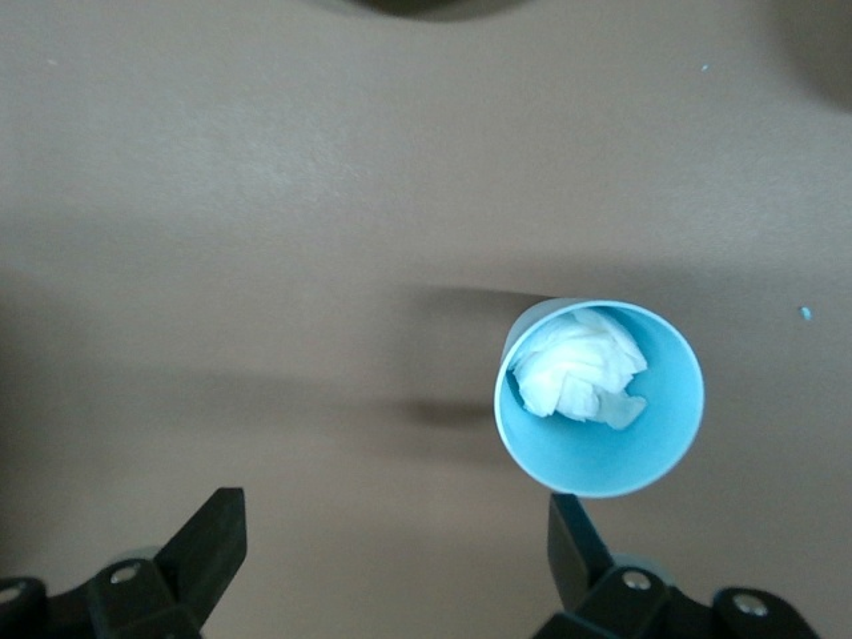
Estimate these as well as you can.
Operator: Relative to the TCP, is the blue cup at pixel (581, 458) off to the right? (Y/N)
Robot: Y
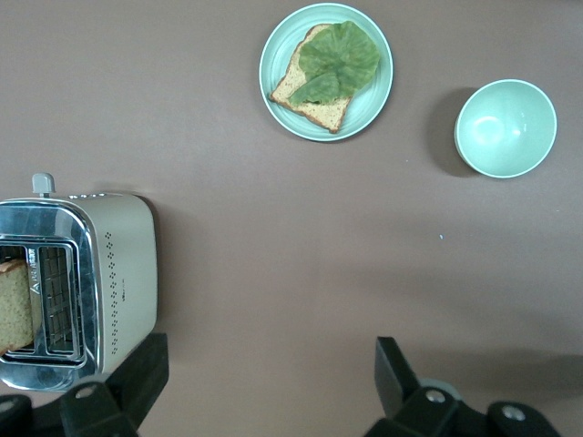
Operator: Relative to the TCP, is the silver toaster at pixel (86, 245) off to the right? (Y/N)
Robot: N
